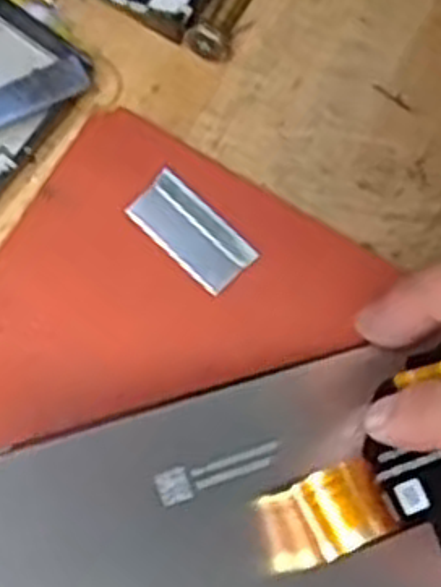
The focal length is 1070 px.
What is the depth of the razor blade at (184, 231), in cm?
32.6
